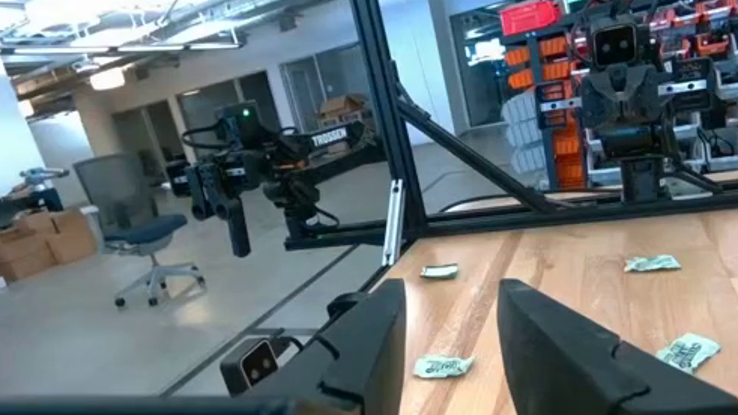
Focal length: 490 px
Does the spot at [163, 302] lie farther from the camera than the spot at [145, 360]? Yes.
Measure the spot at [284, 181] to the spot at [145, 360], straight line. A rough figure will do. 2.1m.
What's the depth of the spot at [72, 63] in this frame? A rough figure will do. 4.9m.
